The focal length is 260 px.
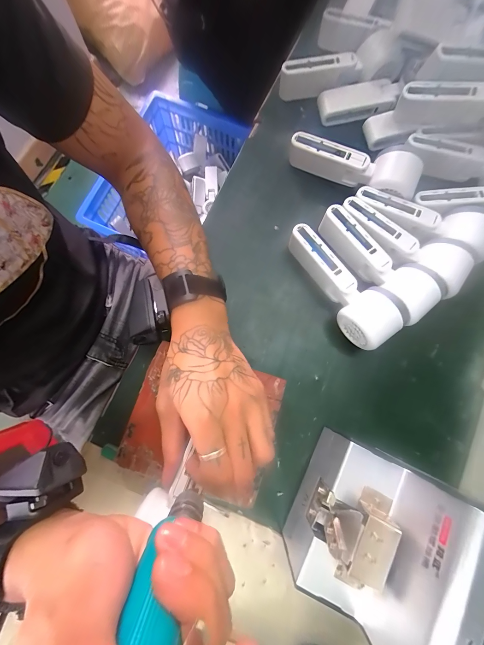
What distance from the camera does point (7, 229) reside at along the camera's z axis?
236mm

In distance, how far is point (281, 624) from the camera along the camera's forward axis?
27.0cm

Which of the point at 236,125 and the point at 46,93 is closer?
the point at 46,93

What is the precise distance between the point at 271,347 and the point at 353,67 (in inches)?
14.62

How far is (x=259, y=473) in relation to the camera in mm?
261

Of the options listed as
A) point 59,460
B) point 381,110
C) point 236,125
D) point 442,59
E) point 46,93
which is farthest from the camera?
point 236,125

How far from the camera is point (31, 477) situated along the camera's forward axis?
7.26 inches

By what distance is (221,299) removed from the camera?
0.906 ft

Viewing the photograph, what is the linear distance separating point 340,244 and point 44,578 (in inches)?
14.34

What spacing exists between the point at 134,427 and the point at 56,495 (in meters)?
0.08

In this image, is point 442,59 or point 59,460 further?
point 442,59

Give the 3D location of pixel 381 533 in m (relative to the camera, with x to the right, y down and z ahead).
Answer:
(0.105, 0.159, 0.198)

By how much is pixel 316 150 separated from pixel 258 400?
0.32 meters

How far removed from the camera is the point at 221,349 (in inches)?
9.45

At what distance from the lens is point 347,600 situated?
0.21 m

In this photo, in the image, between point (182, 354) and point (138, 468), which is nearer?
point (182, 354)

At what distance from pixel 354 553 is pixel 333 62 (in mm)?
539

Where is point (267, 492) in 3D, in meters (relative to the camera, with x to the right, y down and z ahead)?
(0.029, 0.192, 0.297)

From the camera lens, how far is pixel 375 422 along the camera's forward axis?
308 millimetres

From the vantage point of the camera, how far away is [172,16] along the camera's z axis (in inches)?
24.75

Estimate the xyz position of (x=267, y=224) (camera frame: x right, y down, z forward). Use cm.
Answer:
(3.5, -13.3, 35.8)

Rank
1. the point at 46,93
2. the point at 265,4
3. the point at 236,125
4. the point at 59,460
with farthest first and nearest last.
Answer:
the point at 236,125 > the point at 265,4 > the point at 46,93 > the point at 59,460

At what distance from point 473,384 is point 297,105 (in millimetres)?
446
